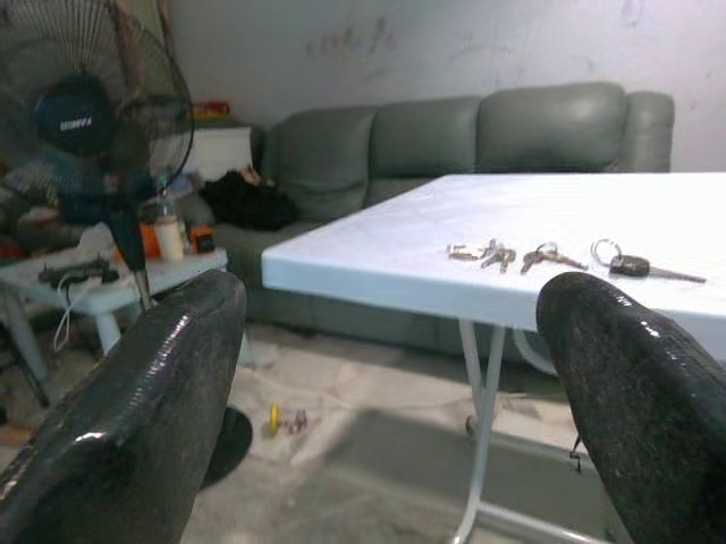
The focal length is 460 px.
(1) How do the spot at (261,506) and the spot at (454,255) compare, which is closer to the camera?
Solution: the spot at (454,255)
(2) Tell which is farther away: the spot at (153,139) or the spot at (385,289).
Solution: the spot at (153,139)
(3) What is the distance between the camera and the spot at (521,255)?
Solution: about 518 mm
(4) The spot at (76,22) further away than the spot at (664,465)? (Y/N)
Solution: Y
